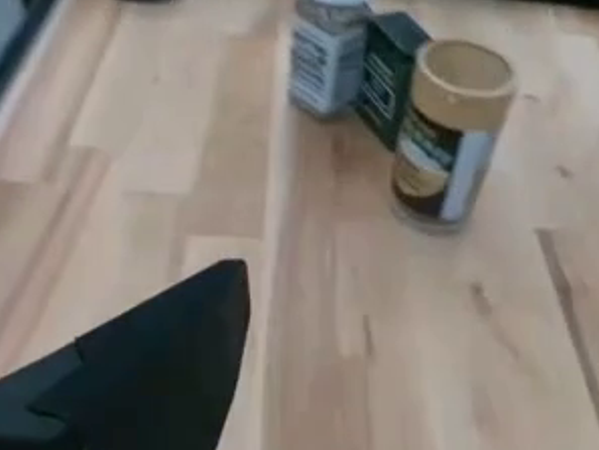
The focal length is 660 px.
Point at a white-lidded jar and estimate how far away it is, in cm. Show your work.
Pixel: (329, 29)
Edges: (293, 30), (365, 39)
Size in pixels = sqrt((365 - 293)^2 + (39 - 30)^2) = 73 px
True size ≈ 5.0 cm
Depth = focal length * true size / size in pixels = 660 * 5.0 / 73 = 45.2 cm
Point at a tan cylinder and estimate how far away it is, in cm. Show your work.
Pixel: (464, 75)
Edges: (429, 227), (473, 45)
Size in pixels = sqrt((473 - 429)^2 + (227 - 45)^2) = 187 px
True size ≈ 11.6 cm
Depth = focal length * true size / size in pixels = 660 * 11.6 / 187 = 40.9 cm
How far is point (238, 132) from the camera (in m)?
0.47
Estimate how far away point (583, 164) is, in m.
0.51
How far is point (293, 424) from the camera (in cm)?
31.6
